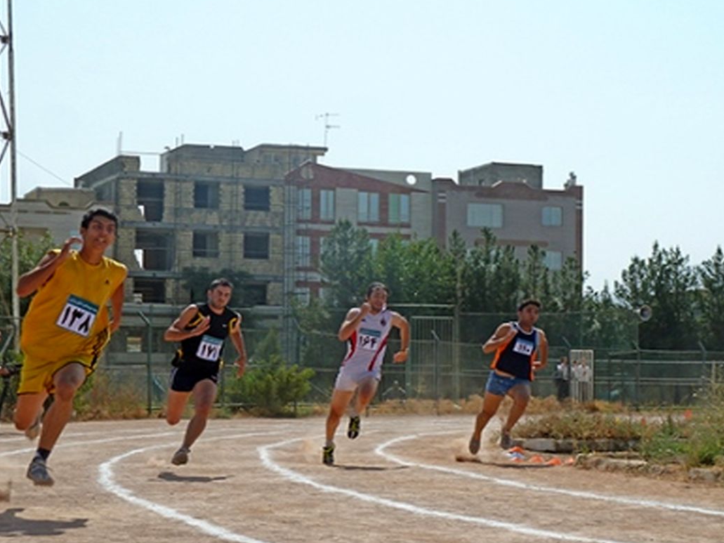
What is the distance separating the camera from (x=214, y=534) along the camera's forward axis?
814cm

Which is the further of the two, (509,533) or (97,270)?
(97,270)

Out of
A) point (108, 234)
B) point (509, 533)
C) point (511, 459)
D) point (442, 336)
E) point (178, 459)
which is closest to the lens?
point (509, 533)

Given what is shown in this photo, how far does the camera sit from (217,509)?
9.64 metres

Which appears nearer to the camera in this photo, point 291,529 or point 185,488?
point 291,529

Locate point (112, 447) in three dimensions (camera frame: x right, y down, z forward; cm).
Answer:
(-312, 220, 1801)

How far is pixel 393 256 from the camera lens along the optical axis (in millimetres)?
78950

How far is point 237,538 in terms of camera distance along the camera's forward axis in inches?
313

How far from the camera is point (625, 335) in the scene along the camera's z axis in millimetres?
43303

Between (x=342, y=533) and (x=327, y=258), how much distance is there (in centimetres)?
7141

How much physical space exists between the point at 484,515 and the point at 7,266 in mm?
66412

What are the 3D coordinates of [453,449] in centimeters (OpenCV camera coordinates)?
(116, 227, 1838)

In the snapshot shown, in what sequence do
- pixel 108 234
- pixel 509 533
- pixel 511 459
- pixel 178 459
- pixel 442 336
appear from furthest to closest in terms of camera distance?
1. pixel 442 336
2. pixel 511 459
3. pixel 178 459
4. pixel 108 234
5. pixel 509 533

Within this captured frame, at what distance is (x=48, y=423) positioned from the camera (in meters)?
10.5

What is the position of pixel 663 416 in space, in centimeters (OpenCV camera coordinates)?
(500, 241, 2397)

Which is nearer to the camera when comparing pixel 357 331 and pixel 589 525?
pixel 589 525

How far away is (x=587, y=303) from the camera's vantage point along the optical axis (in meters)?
75.8

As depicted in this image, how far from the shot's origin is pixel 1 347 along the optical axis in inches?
1311

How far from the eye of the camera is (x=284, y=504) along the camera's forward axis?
1003 cm

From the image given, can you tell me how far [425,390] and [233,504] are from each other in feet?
94.7

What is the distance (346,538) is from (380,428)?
18.0 m

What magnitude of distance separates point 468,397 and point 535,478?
26.2 m

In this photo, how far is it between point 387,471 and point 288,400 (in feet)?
65.8
